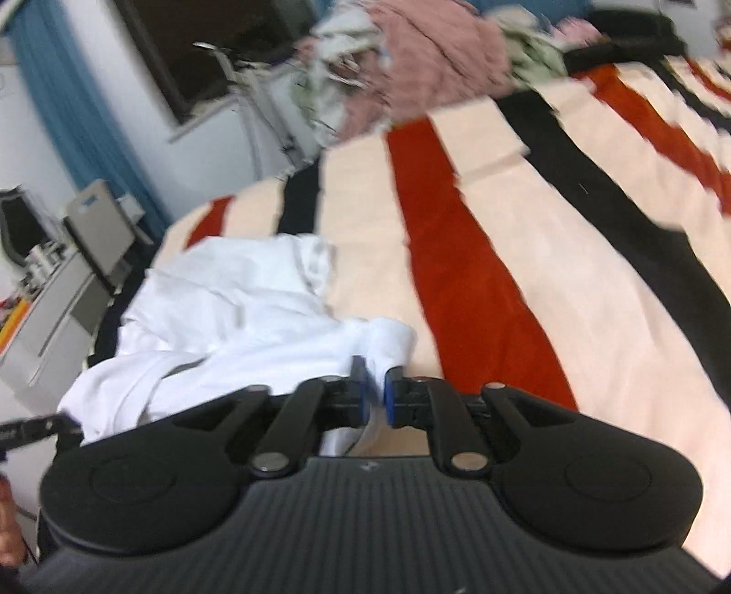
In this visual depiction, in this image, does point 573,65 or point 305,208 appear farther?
point 573,65

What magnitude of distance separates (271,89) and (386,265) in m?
1.390

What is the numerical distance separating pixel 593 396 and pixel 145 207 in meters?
2.079

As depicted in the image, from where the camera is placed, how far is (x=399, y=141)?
1.755ft

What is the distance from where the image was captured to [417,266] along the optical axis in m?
0.327

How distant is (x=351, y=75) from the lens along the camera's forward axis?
0.984 metres

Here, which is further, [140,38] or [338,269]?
[140,38]

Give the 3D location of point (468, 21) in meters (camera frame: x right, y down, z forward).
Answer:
(0.317, -0.872, 0.844)

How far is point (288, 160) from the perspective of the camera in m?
1.483

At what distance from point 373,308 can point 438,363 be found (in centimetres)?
8.7

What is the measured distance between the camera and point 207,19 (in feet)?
3.935

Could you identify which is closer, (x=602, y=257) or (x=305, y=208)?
(x=602, y=257)

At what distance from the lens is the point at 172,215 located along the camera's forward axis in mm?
1752

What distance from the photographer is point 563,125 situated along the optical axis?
16.53 inches

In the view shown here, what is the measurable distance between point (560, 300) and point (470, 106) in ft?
1.418

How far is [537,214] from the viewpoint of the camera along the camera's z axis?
0.335 meters

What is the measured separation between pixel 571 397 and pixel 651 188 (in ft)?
0.947

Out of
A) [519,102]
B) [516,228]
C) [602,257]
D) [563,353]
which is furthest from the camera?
[519,102]

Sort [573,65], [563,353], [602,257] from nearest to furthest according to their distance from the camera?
[563,353] → [602,257] → [573,65]

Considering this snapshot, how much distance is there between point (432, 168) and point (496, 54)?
2.652 ft

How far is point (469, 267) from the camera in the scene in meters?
0.306

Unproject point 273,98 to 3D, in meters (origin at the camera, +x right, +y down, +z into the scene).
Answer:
(-0.448, -0.842, 1.328)

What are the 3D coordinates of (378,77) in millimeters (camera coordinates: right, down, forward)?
(21, -697, 993)
